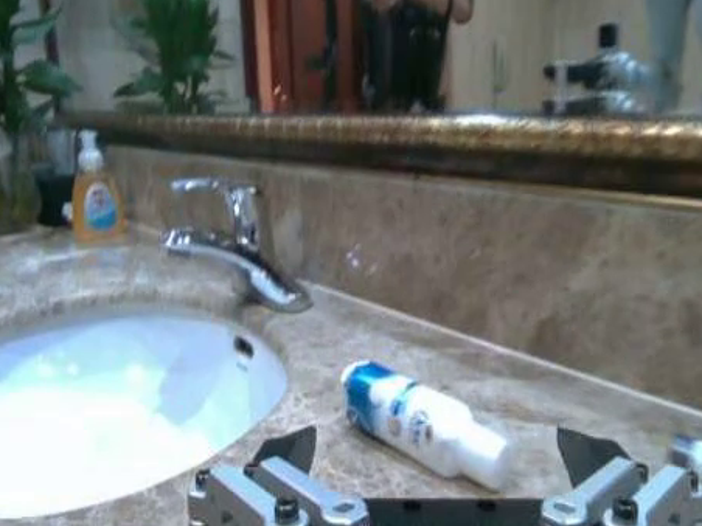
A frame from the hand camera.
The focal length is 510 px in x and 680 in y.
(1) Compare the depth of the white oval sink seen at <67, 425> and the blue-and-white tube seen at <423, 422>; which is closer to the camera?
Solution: The nearer one is the blue-and-white tube.
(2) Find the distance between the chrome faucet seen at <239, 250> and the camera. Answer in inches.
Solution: About 24.7 inches.
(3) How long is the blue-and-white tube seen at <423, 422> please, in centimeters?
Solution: 14.3 centimeters end to end.
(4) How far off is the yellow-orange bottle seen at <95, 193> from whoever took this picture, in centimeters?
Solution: The depth is 100.1 centimeters.
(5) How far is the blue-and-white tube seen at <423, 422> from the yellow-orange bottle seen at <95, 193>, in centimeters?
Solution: They're about 92.6 centimeters apart.
